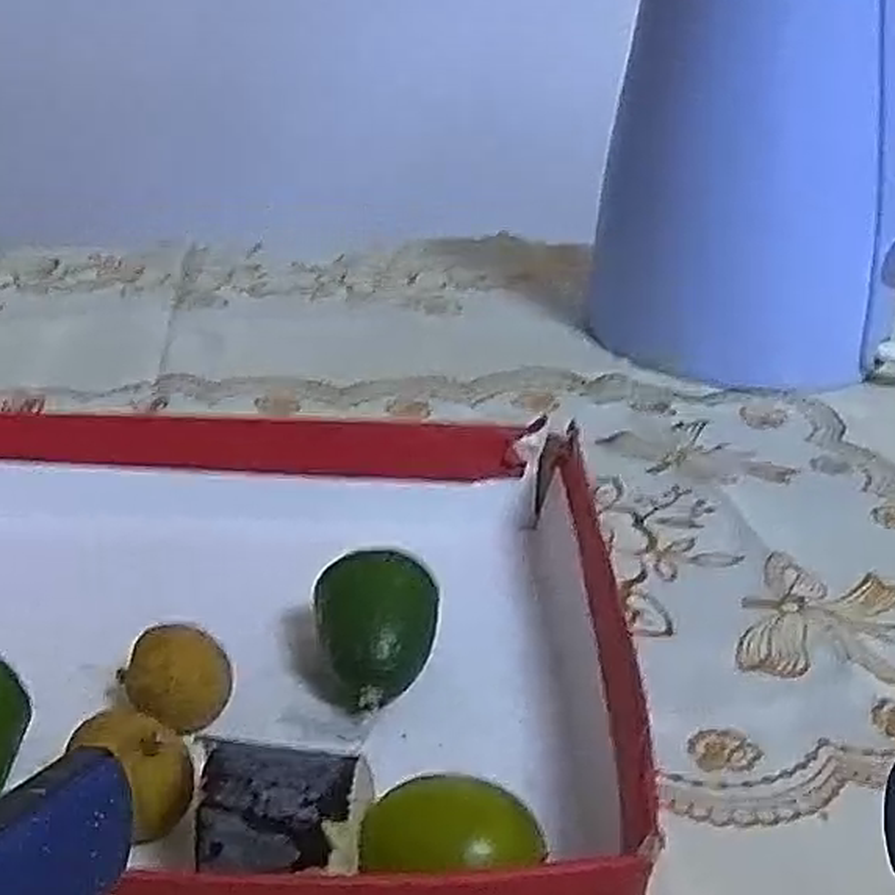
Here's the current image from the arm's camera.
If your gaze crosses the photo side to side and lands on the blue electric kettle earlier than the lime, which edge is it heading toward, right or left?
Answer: left
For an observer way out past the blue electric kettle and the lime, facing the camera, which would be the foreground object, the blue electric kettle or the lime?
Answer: the blue electric kettle
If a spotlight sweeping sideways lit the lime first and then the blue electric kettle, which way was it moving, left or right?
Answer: right
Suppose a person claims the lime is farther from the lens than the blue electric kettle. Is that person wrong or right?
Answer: wrong
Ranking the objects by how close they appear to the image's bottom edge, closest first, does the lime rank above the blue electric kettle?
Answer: yes
